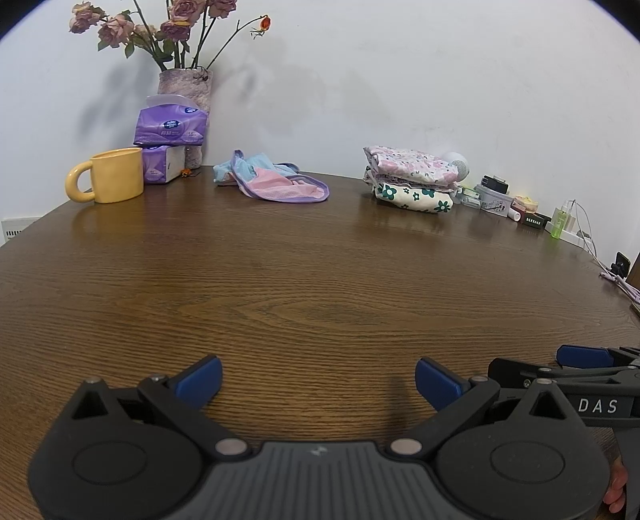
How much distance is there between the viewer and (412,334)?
8.30 inches

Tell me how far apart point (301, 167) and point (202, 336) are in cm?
62.5

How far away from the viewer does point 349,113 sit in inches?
25.00

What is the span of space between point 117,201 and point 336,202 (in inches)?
14.26

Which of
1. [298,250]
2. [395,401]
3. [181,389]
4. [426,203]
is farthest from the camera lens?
[426,203]

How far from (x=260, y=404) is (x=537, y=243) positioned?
2.284 feet

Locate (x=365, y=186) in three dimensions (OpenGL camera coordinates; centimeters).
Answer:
(10.0, 23.0, -62.8)

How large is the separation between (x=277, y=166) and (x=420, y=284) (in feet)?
1.31

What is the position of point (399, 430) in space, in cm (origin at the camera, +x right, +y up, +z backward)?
(4.2, -7.4, -14.0)

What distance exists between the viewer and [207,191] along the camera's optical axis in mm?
448

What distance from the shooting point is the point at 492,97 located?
599 mm

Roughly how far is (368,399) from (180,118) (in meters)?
0.54

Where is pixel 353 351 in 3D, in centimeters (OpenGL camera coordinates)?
(2.2, -3.9, -18.8)

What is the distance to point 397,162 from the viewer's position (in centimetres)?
47.1

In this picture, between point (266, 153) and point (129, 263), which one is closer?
point (129, 263)

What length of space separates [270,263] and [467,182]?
72.6 centimetres

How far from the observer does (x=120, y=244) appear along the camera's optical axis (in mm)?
262

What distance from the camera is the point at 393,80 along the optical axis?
1.934 ft

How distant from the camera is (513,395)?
81 mm

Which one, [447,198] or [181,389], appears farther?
[447,198]

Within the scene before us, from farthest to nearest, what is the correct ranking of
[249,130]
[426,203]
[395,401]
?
[249,130] > [426,203] > [395,401]

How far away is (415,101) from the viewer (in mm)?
620

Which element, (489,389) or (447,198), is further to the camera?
(447,198)
